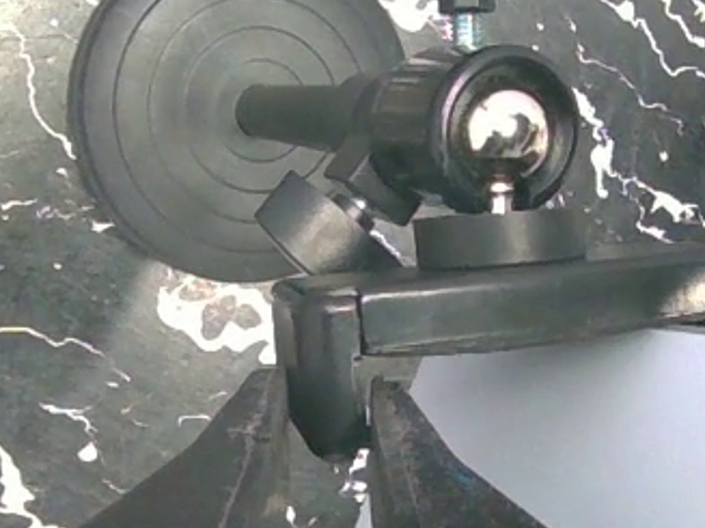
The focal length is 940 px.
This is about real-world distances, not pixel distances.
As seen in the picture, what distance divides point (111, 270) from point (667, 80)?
22.9 centimetres

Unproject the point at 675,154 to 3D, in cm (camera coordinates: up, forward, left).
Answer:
(4.5, 38.2, -13.1)

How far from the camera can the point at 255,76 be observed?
1.023 ft

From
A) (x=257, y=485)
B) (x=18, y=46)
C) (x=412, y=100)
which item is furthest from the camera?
(x=18, y=46)

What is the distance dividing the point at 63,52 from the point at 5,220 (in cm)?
5.5

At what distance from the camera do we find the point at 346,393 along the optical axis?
5.15 inches

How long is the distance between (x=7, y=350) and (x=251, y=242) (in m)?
0.086

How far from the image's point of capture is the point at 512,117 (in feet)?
0.485

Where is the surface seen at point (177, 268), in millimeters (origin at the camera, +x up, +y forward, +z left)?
(-2, 312, 58)

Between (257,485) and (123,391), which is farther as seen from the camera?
(123,391)

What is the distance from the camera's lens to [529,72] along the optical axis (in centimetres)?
14.9

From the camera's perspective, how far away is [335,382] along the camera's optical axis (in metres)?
0.131

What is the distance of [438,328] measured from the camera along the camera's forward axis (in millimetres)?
134

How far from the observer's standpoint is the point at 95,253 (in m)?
0.301

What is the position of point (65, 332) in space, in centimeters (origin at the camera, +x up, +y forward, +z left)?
(-2.2, 30.1, 9.3)

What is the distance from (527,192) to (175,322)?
189mm

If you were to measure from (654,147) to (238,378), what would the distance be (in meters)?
0.190

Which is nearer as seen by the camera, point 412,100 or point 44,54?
point 412,100

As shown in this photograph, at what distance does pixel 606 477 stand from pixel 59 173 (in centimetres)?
21.5

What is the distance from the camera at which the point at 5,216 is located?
0.949 feet

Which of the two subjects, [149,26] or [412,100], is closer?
[412,100]

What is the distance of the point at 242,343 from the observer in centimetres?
32.5

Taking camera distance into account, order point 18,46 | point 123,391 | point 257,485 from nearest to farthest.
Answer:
point 257,485, point 18,46, point 123,391
